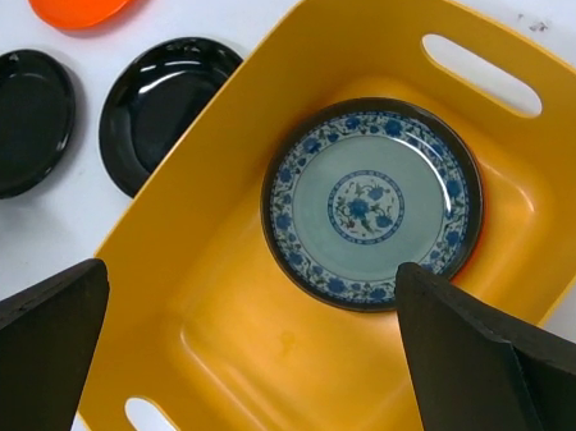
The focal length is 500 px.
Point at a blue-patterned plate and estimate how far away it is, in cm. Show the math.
Location: (373, 188)
Endpoints: (274, 256), (466, 148)
Size in pixels = sqrt((466 - 274)^2 + (256 - 148)^2) = 220 px
Physical size ≈ 15.0 cm
Depth = focal length * physical size / size in pixels = 500 * 15.0 / 220 = 34.1 cm
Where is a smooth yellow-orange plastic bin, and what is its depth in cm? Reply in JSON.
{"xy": [280, 384], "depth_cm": 36.9}
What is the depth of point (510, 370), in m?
0.08
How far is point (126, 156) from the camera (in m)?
0.44
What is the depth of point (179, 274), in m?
0.39
